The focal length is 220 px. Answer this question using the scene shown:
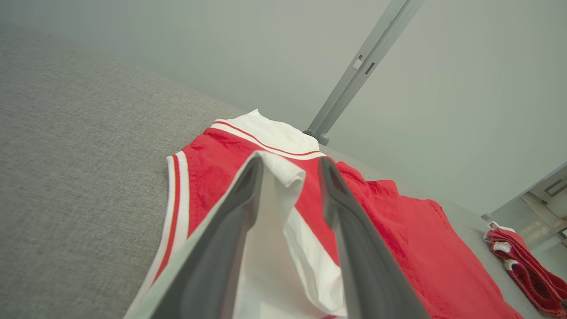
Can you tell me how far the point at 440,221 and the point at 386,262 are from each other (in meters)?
0.365

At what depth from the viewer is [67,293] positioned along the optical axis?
3.87 inches

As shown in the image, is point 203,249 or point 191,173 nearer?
point 203,249

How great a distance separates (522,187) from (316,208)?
127.1 cm

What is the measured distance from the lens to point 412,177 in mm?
858

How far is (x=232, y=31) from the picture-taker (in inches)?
20.76

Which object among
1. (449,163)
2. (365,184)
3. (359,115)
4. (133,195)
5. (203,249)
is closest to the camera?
(203,249)

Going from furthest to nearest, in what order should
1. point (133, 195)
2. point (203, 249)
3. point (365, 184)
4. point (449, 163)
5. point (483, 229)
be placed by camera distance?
point (449, 163), point (483, 229), point (365, 184), point (133, 195), point (203, 249)

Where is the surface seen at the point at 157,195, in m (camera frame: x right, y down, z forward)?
(-0.093, 0.032, 0.157)

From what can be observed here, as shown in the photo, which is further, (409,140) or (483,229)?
(409,140)

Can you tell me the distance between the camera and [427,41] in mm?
565

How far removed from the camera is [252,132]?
272 millimetres

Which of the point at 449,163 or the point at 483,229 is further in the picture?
the point at 449,163

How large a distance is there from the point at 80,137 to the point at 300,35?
0.514 meters

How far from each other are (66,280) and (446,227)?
1.439ft

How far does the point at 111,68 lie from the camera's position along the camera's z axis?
0.256 m

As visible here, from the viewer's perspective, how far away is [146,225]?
0.456ft

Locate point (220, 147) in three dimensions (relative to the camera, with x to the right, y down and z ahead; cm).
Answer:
(-6.3, -0.5, 21.6)

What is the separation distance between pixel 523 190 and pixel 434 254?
1.156 meters

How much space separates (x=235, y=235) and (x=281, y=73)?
0.582 m

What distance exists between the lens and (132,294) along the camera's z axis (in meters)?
0.111

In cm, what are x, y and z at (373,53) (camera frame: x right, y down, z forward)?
(24.4, -26.6, 57.8)

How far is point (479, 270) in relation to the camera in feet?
0.919
